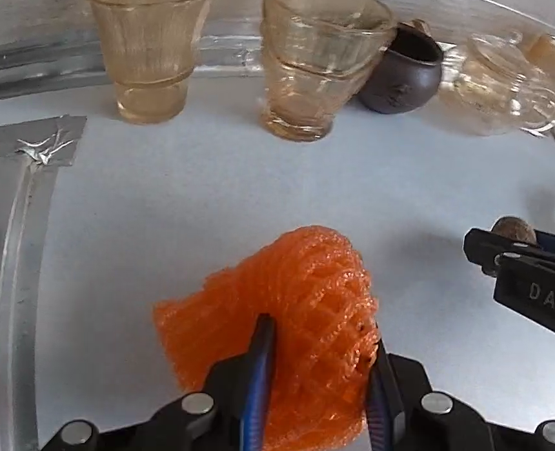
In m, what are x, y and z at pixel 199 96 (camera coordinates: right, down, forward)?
(-0.055, -0.089, 0.263)

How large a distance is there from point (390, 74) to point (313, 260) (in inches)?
7.25

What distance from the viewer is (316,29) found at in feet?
0.588

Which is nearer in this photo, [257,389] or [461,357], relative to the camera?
[257,389]

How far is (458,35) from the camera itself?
29.3 cm

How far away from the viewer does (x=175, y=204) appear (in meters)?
0.208

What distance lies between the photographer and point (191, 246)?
0.640ft

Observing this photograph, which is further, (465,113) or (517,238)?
(465,113)

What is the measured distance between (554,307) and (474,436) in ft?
0.220

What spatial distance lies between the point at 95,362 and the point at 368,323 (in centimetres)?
12.0

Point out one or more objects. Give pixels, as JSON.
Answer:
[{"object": "orange foam net", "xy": [309, 294]}]

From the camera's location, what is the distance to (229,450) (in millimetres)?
66

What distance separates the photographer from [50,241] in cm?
18.2

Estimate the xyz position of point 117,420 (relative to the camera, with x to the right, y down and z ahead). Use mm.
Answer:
(-68, 79, 141)

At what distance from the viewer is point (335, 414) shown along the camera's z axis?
9.3 centimetres

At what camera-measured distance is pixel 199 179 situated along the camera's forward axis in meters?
0.220

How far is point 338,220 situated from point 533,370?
145 millimetres

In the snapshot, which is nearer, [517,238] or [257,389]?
[257,389]
